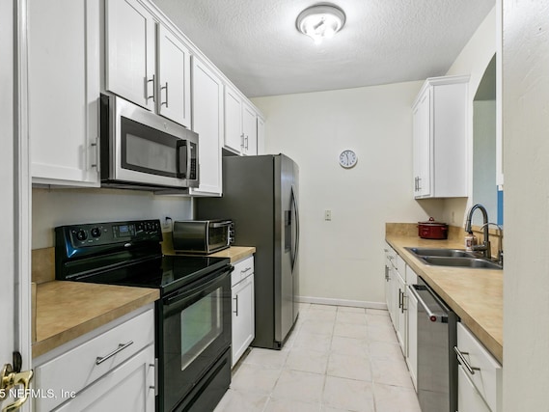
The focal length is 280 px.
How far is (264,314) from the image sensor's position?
2422 mm

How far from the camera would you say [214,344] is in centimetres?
171

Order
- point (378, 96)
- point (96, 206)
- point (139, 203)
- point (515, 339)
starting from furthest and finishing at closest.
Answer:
point (378, 96) → point (139, 203) → point (96, 206) → point (515, 339)

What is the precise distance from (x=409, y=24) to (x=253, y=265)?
2255 mm

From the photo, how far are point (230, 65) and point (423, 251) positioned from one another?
248 centimetres

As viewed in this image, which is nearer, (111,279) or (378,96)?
(111,279)

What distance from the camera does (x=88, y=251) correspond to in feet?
4.96

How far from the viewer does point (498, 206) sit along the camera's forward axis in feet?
6.79

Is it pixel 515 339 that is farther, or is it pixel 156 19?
pixel 156 19

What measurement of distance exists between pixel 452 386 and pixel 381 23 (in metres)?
2.32

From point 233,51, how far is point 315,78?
3.26 ft

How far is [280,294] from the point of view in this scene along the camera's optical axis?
2396 mm

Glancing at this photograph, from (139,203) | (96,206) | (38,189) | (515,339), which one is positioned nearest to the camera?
(515,339)

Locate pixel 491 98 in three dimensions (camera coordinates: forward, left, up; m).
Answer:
(2.30, -1.78, 0.88)

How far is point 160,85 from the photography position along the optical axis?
1.68 metres

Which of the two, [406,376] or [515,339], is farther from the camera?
[406,376]

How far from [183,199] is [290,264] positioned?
1.14 metres

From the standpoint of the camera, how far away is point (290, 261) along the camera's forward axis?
2.67 m

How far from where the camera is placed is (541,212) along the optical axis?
46 cm

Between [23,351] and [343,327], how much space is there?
8.80 ft

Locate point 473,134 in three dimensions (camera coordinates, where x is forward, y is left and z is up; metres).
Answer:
(2.41, -1.70, 0.61)

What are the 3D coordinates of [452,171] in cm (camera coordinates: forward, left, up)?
(252, -160, 31)

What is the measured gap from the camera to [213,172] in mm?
2311
